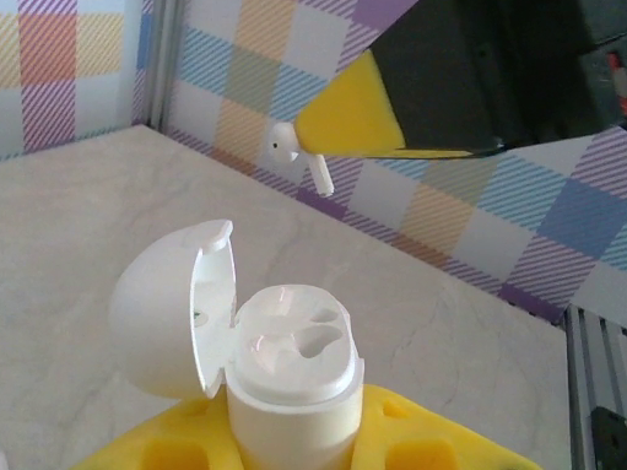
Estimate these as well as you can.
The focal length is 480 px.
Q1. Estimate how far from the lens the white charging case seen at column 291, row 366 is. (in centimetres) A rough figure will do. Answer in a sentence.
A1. From where the picture was taken, the white charging case seen at column 291, row 366 is about 7 cm away.

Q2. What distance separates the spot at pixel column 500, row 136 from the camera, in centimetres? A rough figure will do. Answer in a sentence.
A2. Measured from the camera, the spot at pixel column 500, row 136 is 17 cm away.

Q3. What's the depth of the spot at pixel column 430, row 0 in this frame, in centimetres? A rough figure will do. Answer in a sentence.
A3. In this image, the depth of the spot at pixel column 430, row 0 is roughly 16 cm.

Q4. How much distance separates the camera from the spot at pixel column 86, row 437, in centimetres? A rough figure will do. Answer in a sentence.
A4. The distance between the lens and the spot at pixel column 86, row 437 is 32 cm.

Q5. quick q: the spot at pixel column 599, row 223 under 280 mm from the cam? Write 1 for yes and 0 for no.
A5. 0

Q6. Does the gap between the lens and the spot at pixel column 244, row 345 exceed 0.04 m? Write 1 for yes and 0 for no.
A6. 1

